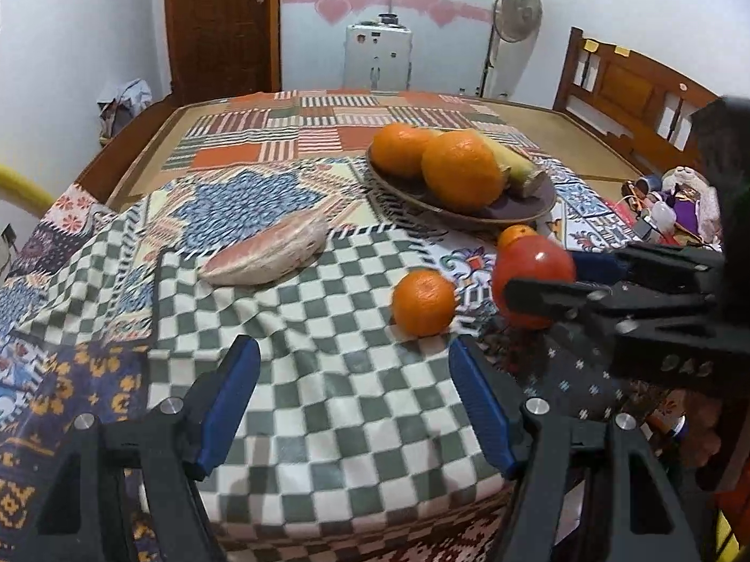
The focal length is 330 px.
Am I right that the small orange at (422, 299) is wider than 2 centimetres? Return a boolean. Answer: true
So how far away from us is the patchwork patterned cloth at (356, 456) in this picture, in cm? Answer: 12.8 centimetres from the camera.
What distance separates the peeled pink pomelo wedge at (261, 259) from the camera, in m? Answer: 0.204 metres.
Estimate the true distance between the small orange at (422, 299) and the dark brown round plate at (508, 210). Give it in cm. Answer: I'd say 15.8 centimetres.
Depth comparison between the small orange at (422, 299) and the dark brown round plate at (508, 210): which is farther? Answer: The more distant is the dark brown round plate.
